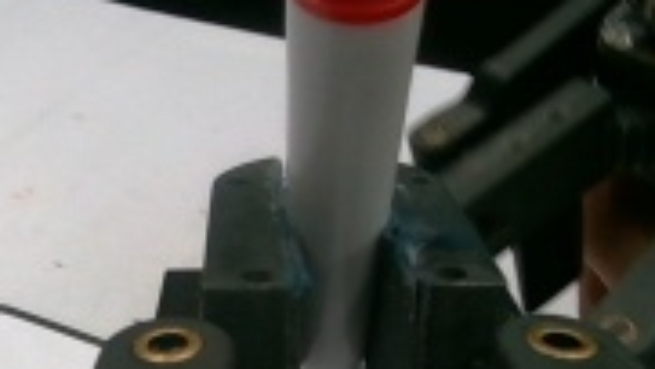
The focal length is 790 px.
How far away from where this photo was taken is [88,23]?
1.674 ft

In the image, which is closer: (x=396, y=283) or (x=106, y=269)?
(x=396, y=283)

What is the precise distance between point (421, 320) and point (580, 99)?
93 millimetres

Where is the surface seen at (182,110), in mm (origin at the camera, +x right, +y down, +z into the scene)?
(-78, -39, 424)

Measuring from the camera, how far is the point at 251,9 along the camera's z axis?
0.901m

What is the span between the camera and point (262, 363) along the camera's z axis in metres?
0.083

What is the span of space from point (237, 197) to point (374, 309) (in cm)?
2.3

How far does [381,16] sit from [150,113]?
0.357 meters

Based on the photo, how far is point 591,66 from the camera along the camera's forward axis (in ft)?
0.594

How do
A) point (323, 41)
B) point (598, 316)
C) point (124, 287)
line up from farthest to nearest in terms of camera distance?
1. point (124, 287)
2. point (598, 316)
3. point (323, 41)

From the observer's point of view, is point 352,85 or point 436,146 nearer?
point 352,85

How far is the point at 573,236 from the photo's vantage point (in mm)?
191

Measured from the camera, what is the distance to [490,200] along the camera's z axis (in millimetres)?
159

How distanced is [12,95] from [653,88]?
13.75 inches

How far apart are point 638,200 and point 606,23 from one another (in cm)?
4.0

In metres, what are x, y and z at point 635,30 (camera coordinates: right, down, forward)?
(0.061, -0.030, 0.165)

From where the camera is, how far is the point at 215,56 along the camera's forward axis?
0.486 meters

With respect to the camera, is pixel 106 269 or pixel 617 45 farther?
pixel 106 269

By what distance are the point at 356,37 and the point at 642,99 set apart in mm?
106

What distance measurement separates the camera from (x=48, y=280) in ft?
0.977

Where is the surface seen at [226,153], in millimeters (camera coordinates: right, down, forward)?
(-50, -14, 389)

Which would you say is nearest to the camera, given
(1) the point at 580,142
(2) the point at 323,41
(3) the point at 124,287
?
(2) the point at 323,41

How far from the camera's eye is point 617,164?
0.562 ft
